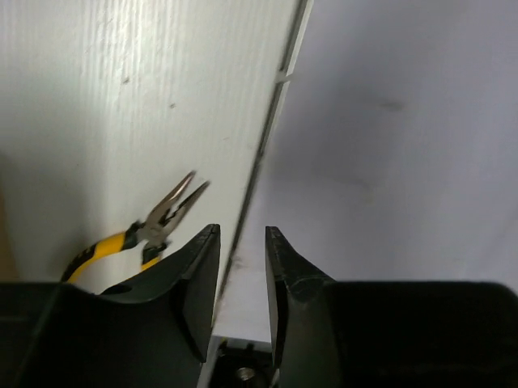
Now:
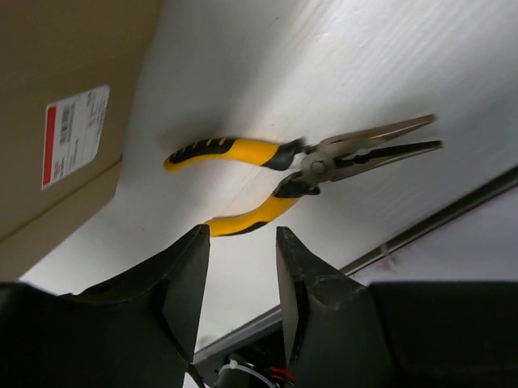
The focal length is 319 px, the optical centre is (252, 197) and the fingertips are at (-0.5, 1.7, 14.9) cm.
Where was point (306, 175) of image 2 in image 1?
[150, 241]
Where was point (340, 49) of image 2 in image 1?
[122, 162]
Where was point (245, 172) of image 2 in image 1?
[118, 259]
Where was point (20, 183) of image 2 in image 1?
out of view
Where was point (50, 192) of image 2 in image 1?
out of view
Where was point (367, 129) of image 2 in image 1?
[165, 196]
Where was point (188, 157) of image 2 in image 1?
[73, 271]
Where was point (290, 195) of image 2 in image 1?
[151, 257]
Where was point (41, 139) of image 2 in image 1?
out of view
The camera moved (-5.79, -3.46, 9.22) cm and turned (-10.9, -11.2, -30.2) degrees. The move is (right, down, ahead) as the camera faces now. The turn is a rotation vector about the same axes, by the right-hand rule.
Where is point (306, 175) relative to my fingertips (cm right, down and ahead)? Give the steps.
In image 1: (150, 241)
Lens distortion: small
Corrected for the turn = (150, 241) rotated by (10.9, 11.2, 30.2) degrees = (220, 143)
Disparity in x = 220 - 306 = -86 px
Pixels from centre = 220 - 252 = -32 px
Depth = (focal length * move right - pixels from centre * move ahead) / disparity = (319 * (-5.79) - (-32) * 9.22) / (-86) = (-1847.01 - (-295.04)) / (-86) = -1551.97 / (-86) = 18.0 cm
Right of the camera = (x - centre x) * depth / focal length = (306 - 252) * 18.0 / 319 = 3.0 cm
Down from the camera = (y - centre y) * depth / focal length = (175 - 197) * 18.0 / 319 = -1.2 cm
From the fingertips = (right, down, depth) - fingertips = (3.0, -1.2, 18.0) - (-0.5, 1.7, 14.9) = (3.5, -2.9, 3.1) cm
Would closing now pinch that exact spot? no
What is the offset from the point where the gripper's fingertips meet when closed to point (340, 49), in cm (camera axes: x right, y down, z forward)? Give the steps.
In image 1: (122, 162)
Lens distortion: small
Corrected for the turn = (122, 162) rotated by (10.9, 11.2, 30.2) degrees = (233, 58)
Disparity in x = 233 - 340 = -107 px
Pixels from centre = 233 - 252 = -19 px
Depth = (focal length * move right - pixels from centre * move ahead) / disparity = (319 * (-5.79) - (-19) * 9.22) / (-107) = (-1847.01 - (-175.18)) / (-107) = -1671.83 / (-107) = 15.6 cm
Right of the camera = (x - centre x) * depth / focal length = (340 - 252) * 15.6 / 319 = 4.3 cm
Down from the camera = (y - centre y) * depth / focal length = (49 - 197) * 15.6 / 319 = -7.2 cm
From the fingertips = (right, down, depth) - fingertips = (4.3, -7.2, 15.6) - (-0.5, 1.7, 14.9) = (4.8, -8.9, 0.7) cm
Would closing now pinch that exact spot? no
